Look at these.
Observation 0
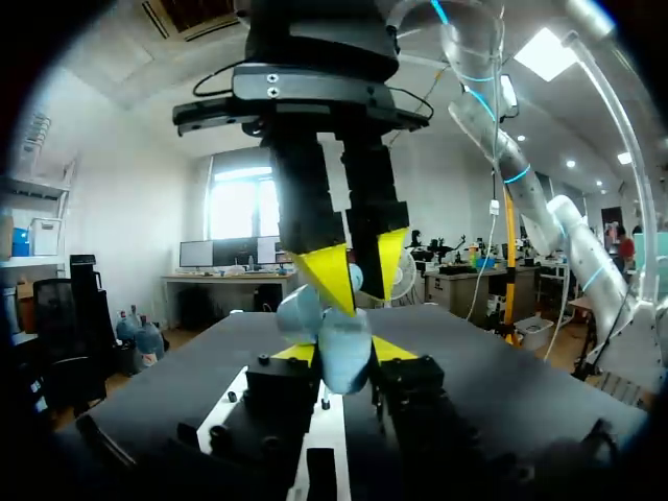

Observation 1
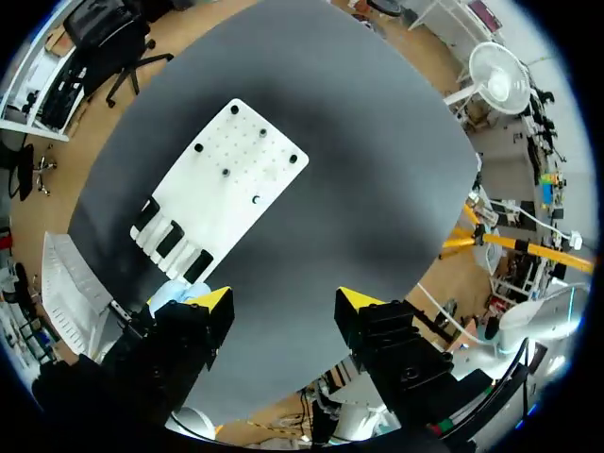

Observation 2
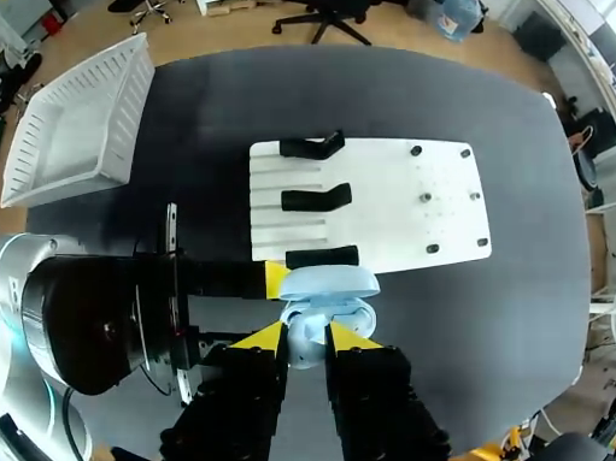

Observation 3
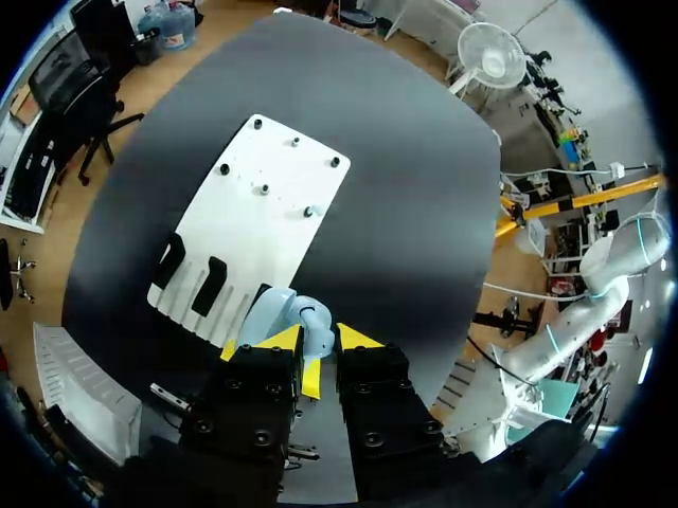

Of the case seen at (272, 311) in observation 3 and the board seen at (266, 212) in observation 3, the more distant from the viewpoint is the board.
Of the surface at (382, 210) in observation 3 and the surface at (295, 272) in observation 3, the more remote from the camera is the surface at (382, 210) in observation 3.
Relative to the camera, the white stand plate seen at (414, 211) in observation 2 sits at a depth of 0.28 meters.
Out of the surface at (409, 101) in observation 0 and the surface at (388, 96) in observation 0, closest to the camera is the surface at (388, 96) in observation 0.
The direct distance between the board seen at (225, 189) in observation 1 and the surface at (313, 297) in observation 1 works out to 0.23 meters.
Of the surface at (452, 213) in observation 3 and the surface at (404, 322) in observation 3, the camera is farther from the surface at (452, 213) in observation 3.
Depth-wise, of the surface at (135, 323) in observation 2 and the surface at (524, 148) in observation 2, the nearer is the surface at (135, 323) in observation 2.
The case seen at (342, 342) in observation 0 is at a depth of 0.09 meters.
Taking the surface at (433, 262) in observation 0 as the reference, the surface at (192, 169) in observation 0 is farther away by 0.74 meters.
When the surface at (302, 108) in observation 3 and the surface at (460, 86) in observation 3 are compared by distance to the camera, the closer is the surface at (302, 108) in observation 3.
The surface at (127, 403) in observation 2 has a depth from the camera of 0.23 meters.
